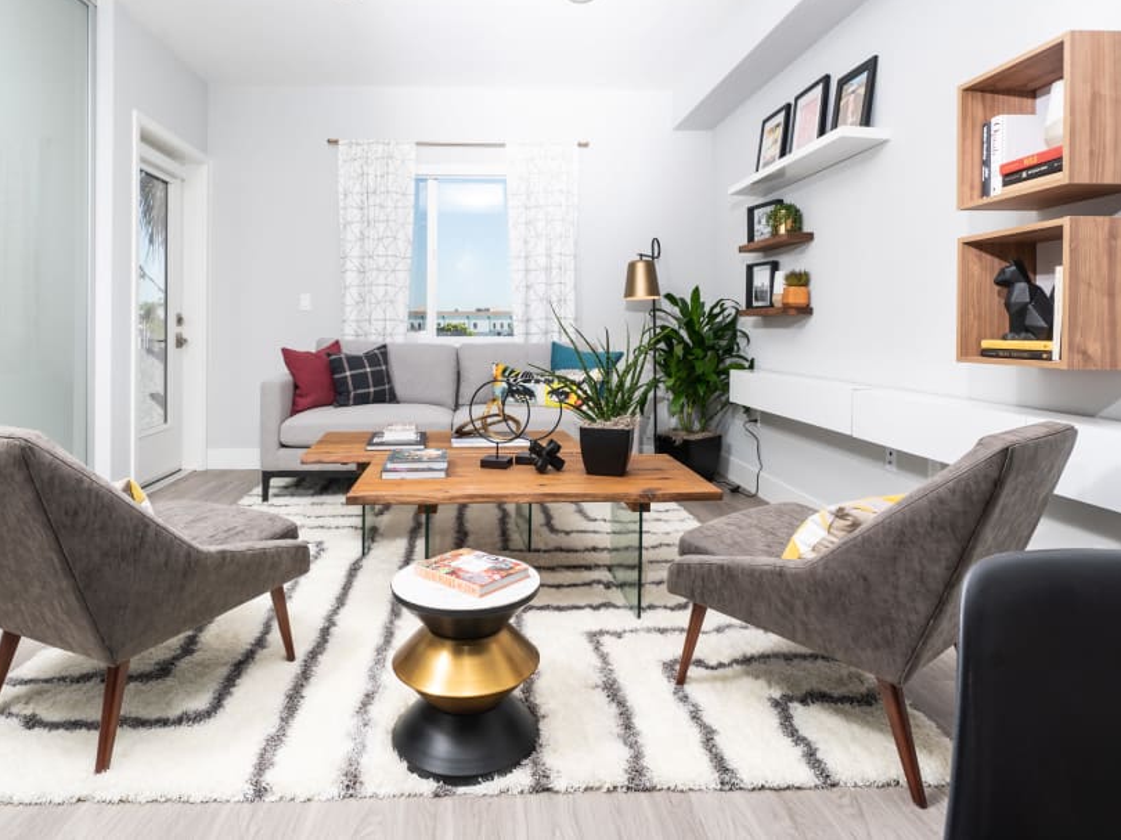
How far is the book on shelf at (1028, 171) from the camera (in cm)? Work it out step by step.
Edge pixels: (1001, 180), (1063, 163)
Actual size ≈ 16.7 cm
Size in the image = sqrt((1063 - 1001)^2 + (180 - 163)^2) = 64 px
Focal length ≈ 680 px
Depth = focal length * actual size / size in the image = 680 * 16.7 / 64 = 177.4 cm
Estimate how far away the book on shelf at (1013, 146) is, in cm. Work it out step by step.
Edge pixels: (996, 115), (996, 195)
Actual size ≈ 22.2 cm
Size in the image = 195 - 115 = 80 px
Depth = focal length * actual size / size in the image = 680 * 22.2 / 80 = 188.7 cm
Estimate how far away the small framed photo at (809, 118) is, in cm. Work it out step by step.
Edge pixels: (828, 74), (790, 153)
Actual size ≈ 42.6 cm
Size in the image = sqrt((828 - 790)^2 + (153 - 74)^2) = 88 px
Depth = focal length * actual size / size in the image = 680 * 42.6 / 88 = 329.2 cm
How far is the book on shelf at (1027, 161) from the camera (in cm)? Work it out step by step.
Edge pixels: (999, 171), (1062, 150)
Actual size ≈ 17.3 cm
Size in the image = sqrt((1062 - 999)^2 + (171 - 150)^2) = 66 px
Depth = focal length * actual size / size in the image = 680 * 17.3 / 66 = 178.2 cm
